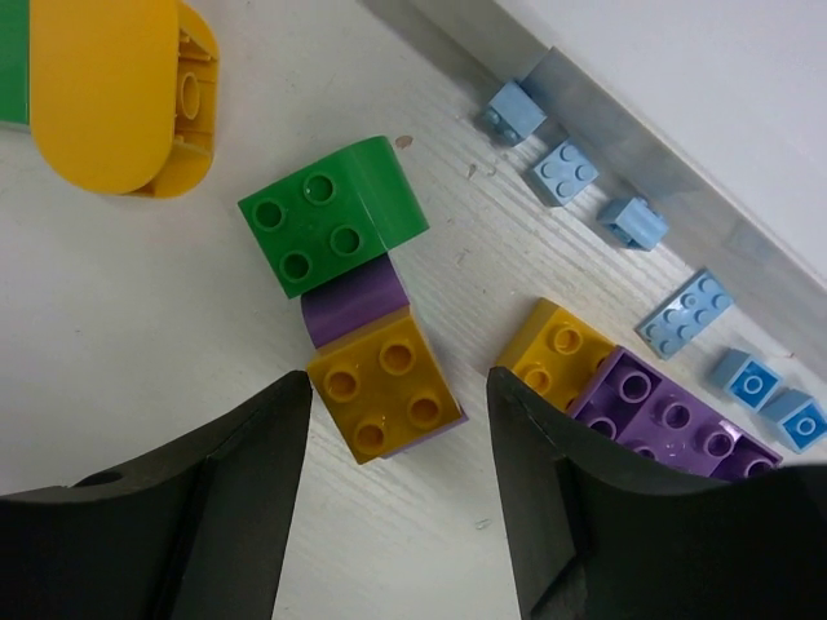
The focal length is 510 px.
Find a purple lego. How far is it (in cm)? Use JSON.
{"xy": [368, 291], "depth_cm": 15.0}
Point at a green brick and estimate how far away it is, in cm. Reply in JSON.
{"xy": [340, 212], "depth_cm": 14.5}
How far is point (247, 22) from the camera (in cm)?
16.1
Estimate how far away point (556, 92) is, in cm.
14.7
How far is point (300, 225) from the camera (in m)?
0.14
